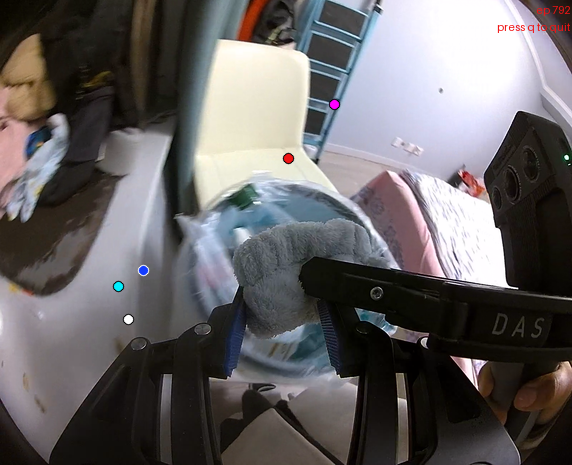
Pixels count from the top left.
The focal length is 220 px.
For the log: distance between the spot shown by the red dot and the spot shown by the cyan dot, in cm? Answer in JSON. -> {"answer_cm": 67.8}
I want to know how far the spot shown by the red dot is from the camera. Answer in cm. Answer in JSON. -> {"answer_cm": 77.1}
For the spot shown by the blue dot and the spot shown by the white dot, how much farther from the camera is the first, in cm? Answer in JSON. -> {"answer_cm": 6.8}
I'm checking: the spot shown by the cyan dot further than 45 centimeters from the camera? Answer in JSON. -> {"answer": false}
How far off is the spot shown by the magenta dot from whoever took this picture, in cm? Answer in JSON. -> {"answer_cm": 127.3}
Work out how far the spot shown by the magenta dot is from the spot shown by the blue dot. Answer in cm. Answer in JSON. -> {"answer_cm": 145.2}
